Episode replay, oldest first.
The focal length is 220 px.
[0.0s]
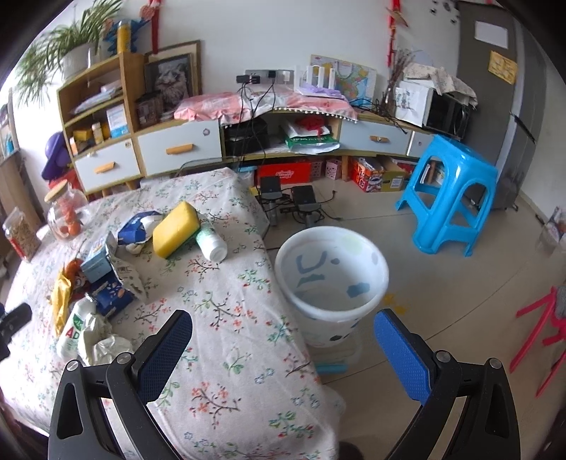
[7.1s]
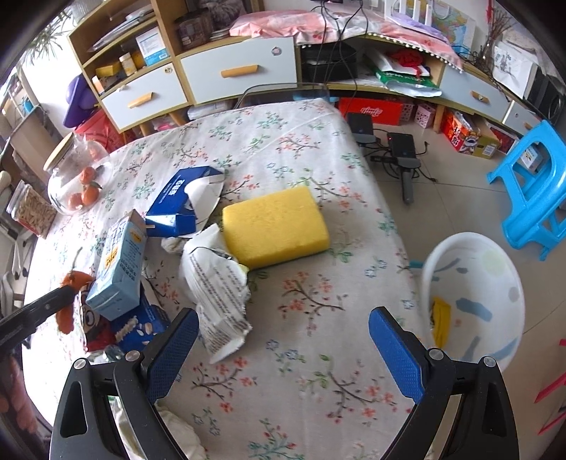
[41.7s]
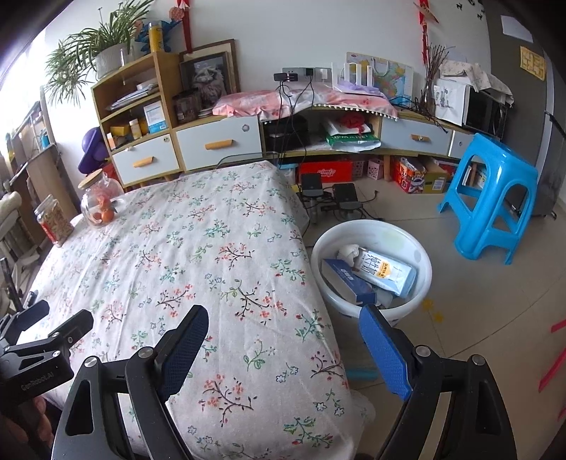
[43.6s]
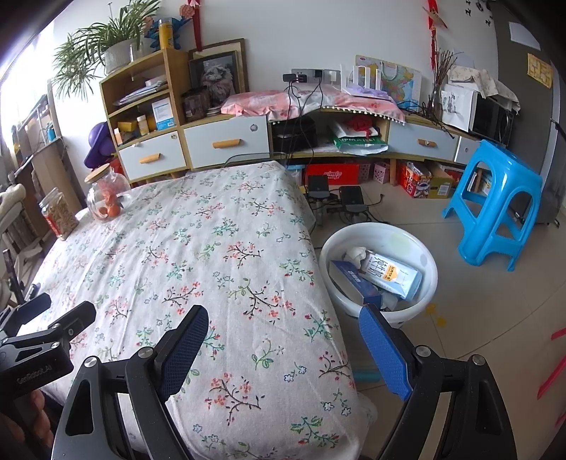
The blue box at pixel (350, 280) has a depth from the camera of 0.311 m.
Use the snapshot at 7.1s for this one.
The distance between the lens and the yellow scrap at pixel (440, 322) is 0.288 m.
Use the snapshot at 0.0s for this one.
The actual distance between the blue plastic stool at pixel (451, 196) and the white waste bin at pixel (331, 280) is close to 0.624 m.
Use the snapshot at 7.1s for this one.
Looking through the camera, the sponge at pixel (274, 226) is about 0.182 m away.
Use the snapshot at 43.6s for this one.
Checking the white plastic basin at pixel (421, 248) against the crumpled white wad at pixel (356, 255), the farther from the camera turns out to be the crumpled white wad.
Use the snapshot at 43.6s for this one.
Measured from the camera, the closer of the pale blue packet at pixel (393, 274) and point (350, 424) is point (350, 424).
